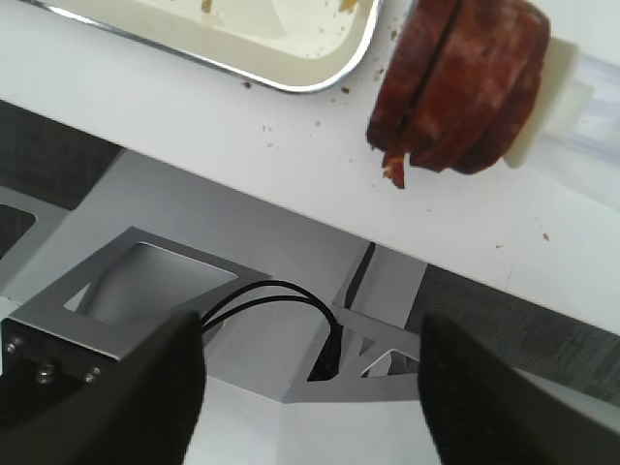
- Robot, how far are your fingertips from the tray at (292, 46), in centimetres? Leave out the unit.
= 13.6
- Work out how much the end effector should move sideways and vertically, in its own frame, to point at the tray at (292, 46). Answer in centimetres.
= 0.8 left; 6.8 up
